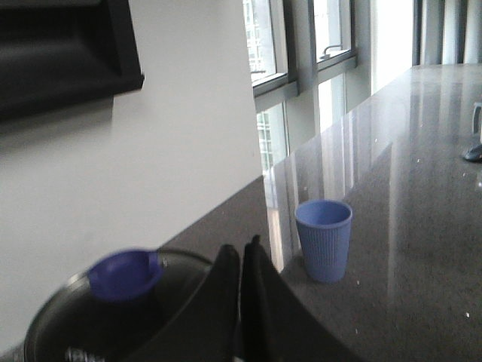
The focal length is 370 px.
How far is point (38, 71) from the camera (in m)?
0.418
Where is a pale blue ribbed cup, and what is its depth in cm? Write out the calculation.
Pixel: (320, 235)
Edge pixels: (323, 199), (323, 282)
Span in pixels = 282 - 199 = 83 px
Physical span: about 12.1 cm
Distance = focal length * physical span / span in pixels = 370 * 12.1 / 83 = 53.9 cm
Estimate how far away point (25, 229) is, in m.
0.461
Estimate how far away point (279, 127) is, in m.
1.946
